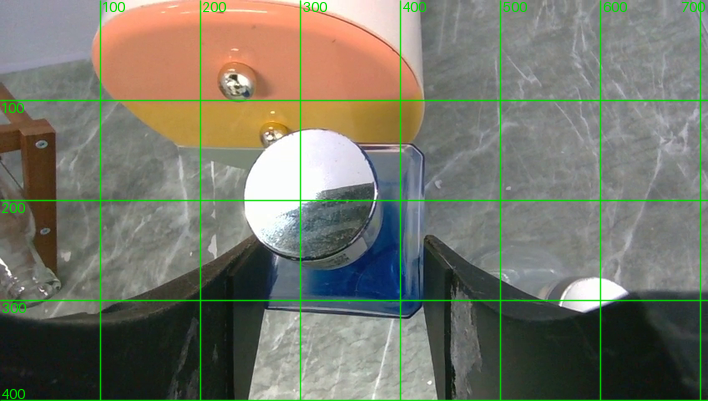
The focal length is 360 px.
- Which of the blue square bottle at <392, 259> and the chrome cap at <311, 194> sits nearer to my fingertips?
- the blue square bottle
